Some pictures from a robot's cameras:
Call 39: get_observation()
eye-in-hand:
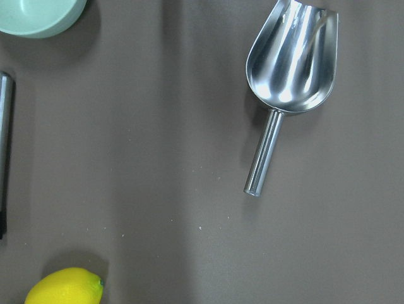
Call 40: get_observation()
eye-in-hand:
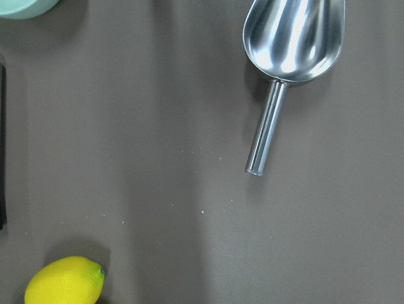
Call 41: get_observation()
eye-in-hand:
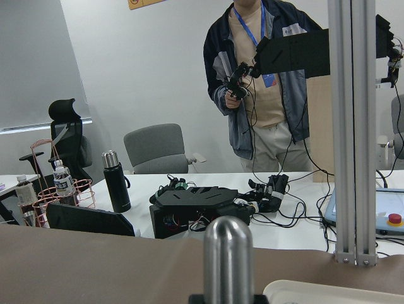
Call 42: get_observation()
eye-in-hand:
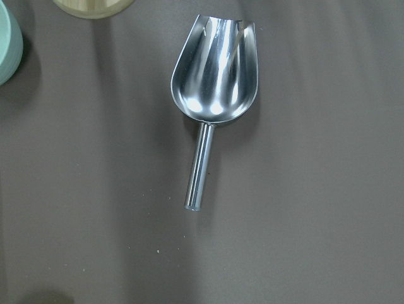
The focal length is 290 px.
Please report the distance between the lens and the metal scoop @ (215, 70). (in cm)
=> 34.6
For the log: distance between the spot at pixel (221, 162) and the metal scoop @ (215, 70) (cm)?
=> 11.0
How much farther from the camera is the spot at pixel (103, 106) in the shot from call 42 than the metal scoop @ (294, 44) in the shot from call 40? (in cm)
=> 7.3
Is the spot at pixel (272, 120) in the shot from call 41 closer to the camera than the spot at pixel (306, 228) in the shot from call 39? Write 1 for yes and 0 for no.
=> 0
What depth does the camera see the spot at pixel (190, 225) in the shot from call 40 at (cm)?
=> 34.6
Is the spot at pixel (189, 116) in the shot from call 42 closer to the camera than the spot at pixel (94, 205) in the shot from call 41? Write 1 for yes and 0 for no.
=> 1
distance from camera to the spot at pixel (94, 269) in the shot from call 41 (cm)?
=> 65.2
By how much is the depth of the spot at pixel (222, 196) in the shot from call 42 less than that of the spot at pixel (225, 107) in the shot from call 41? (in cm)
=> 121.3
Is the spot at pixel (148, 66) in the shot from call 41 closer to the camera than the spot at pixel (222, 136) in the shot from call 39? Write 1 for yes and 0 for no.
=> 0
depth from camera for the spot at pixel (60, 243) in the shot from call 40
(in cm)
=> 36.1
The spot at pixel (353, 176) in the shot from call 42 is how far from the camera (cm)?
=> 34.5
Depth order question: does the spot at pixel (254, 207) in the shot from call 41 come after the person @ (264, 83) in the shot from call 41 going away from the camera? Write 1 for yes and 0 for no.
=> 0
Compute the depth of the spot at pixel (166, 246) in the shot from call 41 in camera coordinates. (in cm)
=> 69.0
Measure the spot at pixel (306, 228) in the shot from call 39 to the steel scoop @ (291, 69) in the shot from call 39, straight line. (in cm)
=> 19.0
